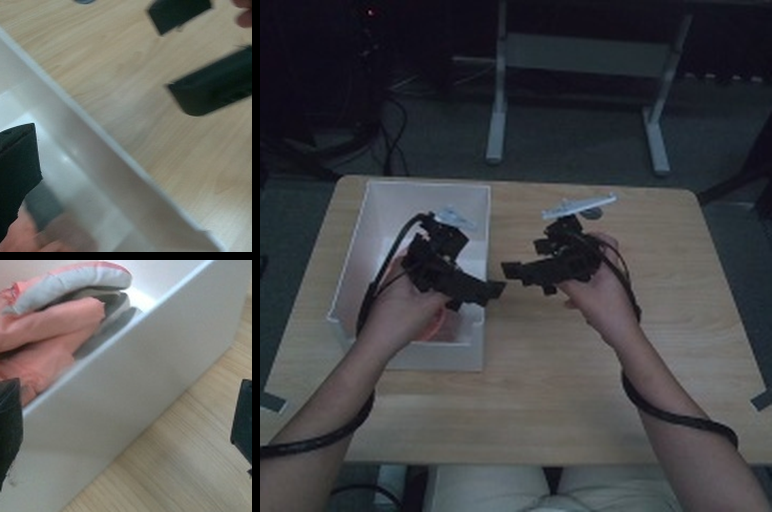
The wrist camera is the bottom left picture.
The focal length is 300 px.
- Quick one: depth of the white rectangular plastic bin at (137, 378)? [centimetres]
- Maybe 20.8 cm.
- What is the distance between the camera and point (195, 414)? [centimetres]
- 29.0 cm, roughly.
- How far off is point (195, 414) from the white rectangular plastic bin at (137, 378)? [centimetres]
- That's roughly 10.4 cm.
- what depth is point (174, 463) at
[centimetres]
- Looks like 26.6 cm.
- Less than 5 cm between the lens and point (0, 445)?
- no
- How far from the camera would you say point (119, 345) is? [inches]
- Its depth is about 6.6 in.
